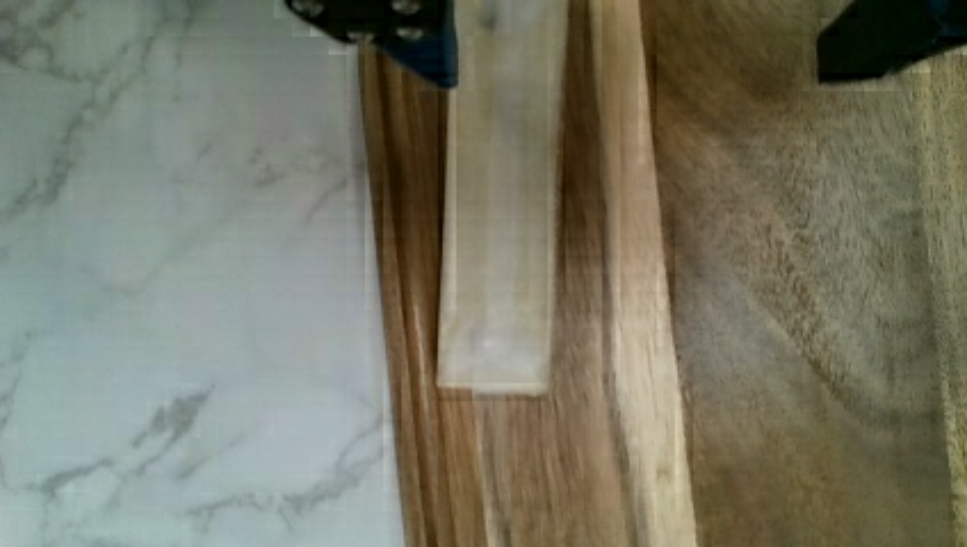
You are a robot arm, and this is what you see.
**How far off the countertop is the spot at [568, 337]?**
1.5cm

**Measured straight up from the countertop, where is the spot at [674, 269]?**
1.5cm

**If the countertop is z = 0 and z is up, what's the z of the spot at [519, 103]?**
1.5cm

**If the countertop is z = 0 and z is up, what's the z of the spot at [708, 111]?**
1.5cm

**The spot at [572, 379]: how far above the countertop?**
1.5cm

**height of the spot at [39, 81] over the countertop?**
0.0cm

